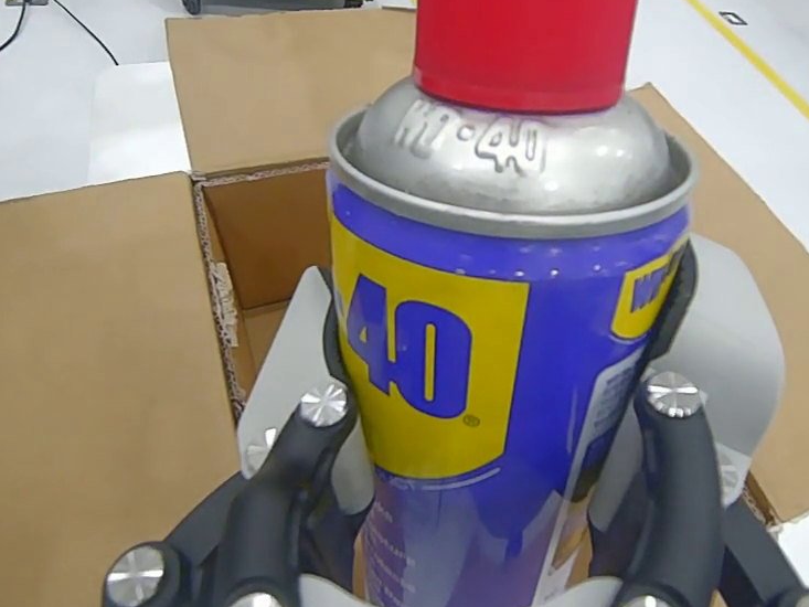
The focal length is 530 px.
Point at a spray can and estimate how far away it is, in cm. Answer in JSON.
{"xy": [510, 206], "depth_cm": 7.5}
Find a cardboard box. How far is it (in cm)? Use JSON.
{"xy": [98, 372], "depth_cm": 23.9}
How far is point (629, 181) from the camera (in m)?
0.080
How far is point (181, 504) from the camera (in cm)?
21.6
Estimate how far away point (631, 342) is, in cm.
8.9
